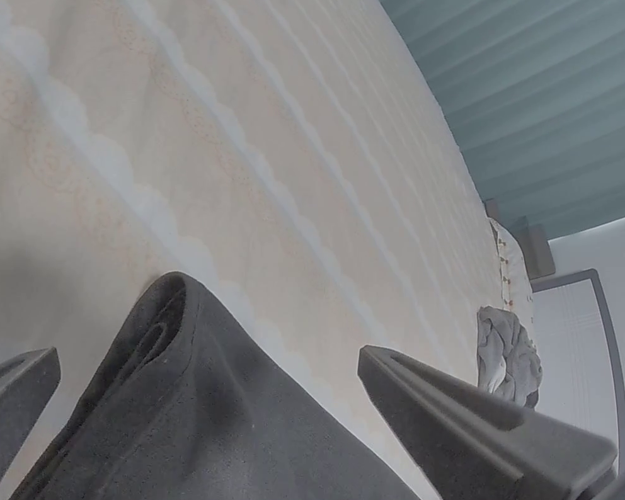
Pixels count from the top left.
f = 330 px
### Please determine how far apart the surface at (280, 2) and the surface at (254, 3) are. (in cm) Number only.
5.7

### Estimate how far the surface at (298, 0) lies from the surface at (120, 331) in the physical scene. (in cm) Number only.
37.0

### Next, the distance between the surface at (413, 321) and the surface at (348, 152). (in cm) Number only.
18.3

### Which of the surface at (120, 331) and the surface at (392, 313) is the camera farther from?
surface at (392, 313)

